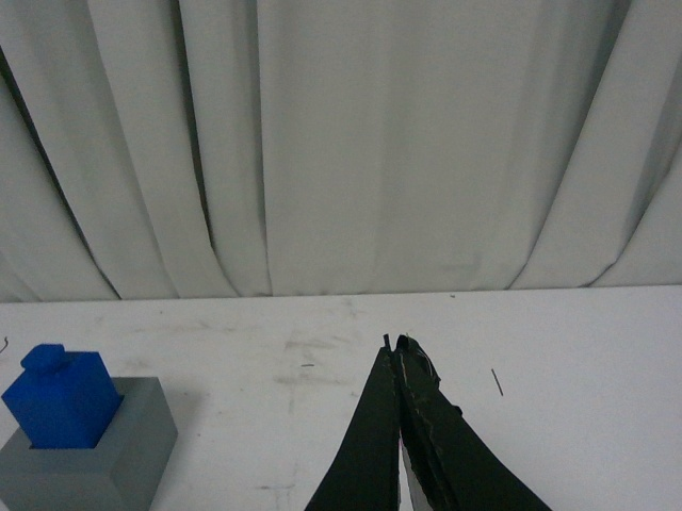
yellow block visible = NO
the point at 639,297 vs the blue block closest = the blue block
